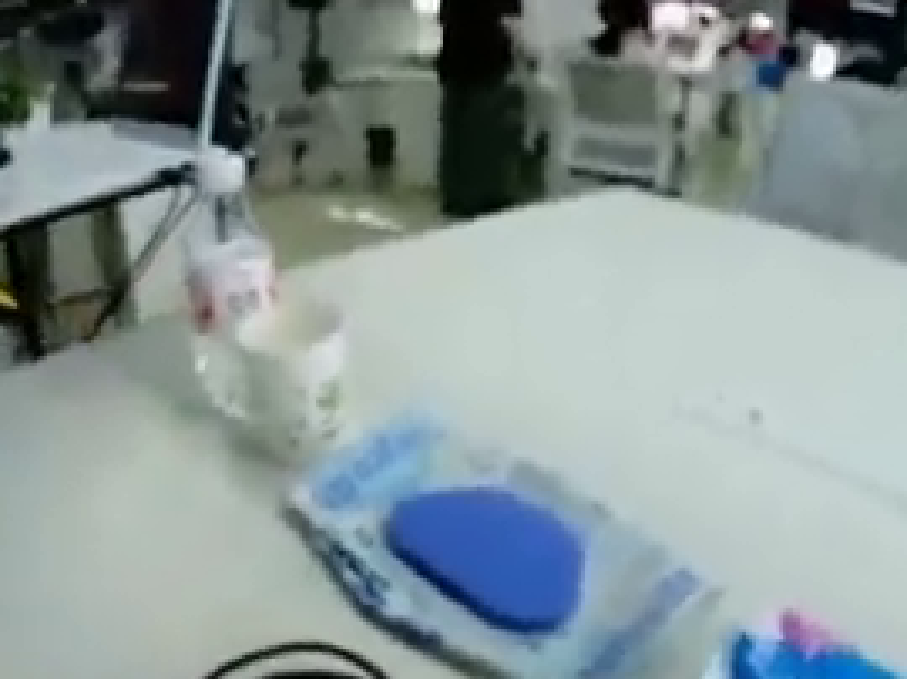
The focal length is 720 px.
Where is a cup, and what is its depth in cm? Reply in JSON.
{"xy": [310, 415], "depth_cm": 41.0}
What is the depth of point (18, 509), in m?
0.369
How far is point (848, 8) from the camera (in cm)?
267.1
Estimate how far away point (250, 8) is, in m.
4.450
